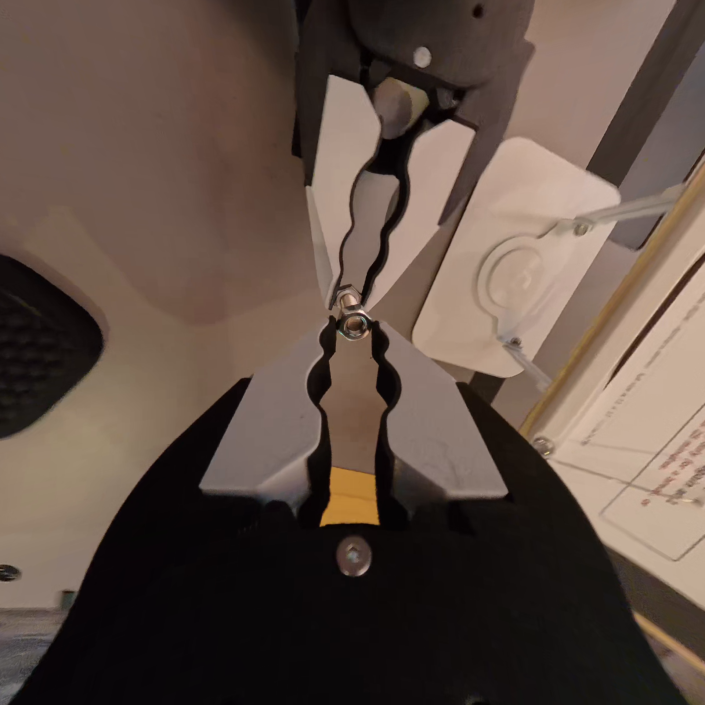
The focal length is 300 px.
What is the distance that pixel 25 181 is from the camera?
23.0cm

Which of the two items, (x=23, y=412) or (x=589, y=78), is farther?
(x=23, y=412)

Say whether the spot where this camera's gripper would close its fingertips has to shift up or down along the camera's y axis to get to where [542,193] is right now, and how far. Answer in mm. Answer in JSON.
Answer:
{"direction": "up", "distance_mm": 143}

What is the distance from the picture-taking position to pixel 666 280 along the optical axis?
14.7 centimetres

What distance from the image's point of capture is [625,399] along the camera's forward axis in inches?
6.75

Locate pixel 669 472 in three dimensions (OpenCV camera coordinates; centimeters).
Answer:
(17.9, 6.8, 16.7)

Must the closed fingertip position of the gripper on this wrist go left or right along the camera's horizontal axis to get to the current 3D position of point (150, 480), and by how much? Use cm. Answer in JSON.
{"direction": "left", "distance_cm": 4.5}

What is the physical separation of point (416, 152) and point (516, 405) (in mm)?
374

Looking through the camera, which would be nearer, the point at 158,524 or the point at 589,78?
the point at 158,524

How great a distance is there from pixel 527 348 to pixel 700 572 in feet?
0.781

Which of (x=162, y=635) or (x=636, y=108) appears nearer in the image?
(x=162, y=635)

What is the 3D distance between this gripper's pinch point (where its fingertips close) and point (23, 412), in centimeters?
34.9

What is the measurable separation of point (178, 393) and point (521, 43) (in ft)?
1.207

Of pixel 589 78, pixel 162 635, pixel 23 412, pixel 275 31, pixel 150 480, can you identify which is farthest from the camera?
pixel 23 412

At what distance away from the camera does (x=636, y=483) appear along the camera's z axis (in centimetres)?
17.5

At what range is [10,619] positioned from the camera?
4.756 ft

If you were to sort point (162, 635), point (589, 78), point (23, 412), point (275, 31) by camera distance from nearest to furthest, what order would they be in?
1. point (162, 635)
2. point (275, 31)
3. point (589, 78)
4. point (23, 412)

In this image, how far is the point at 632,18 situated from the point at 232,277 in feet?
1.342

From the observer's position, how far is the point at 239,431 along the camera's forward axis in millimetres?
77

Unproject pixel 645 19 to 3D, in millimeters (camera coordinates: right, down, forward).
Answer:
(248, -282, 251)

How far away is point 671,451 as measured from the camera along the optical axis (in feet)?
0.543

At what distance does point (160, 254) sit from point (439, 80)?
255 millimetres

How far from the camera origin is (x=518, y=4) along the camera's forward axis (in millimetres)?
108

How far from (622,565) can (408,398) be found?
21.5 cm

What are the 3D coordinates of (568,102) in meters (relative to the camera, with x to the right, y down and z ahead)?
(0.195, -0.225, 0.267)

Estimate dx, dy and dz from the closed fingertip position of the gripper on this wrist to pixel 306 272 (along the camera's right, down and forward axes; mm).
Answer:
(-46, -64, 140)

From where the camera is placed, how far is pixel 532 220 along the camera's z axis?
0.302m
